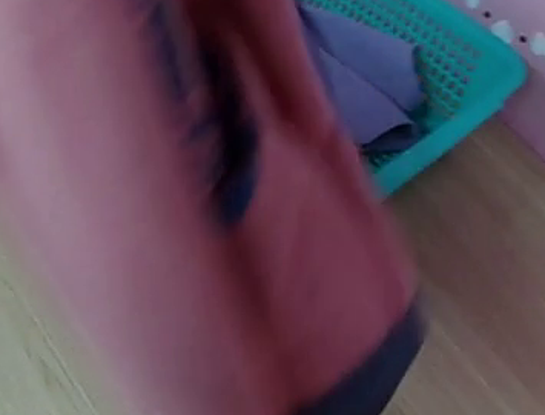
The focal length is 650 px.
**Question:** Straight-line distance, pixel (522, 88) to pixel (6, 266)? Measure in inches.
**Answer:** Around 18.9 in.

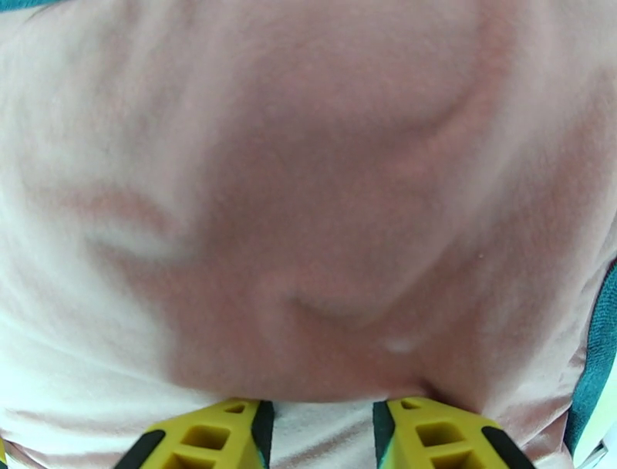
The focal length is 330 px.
**Question:** Straight-line distance, pixel (172, 106) to pixel (466, 232)? Measure in inches.
**Answer:** Around 2.8 in.

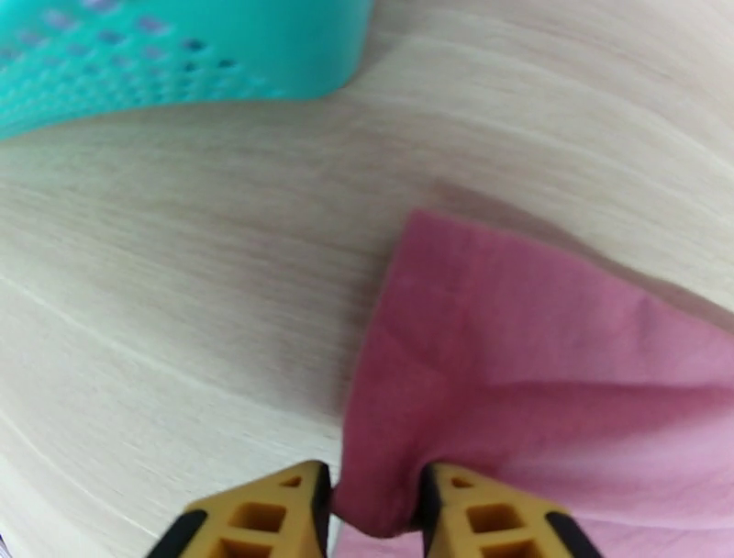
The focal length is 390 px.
**Question:** Straight-line distance, pixel (589, 213) to pixel (117, 250)? Measure in inches.
**Answer:** Around 6.6 in.

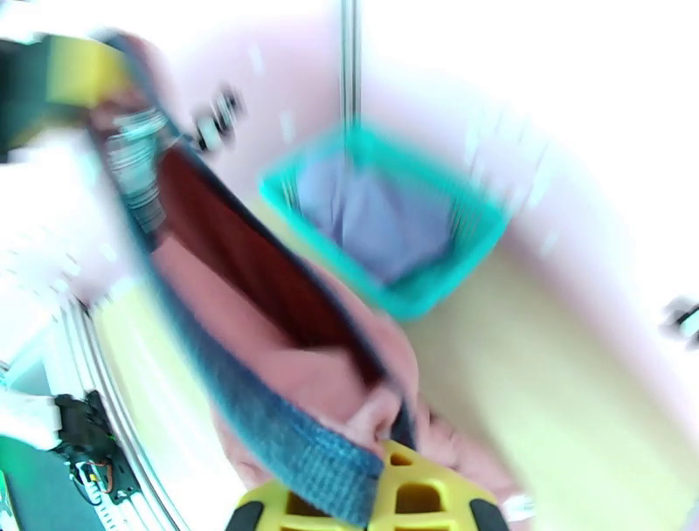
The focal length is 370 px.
**Question:** Straight-line distance, pixel (594, 421) to pixel (430, 69)? Measure in inches.
**Answer:** Around 25.6 in.

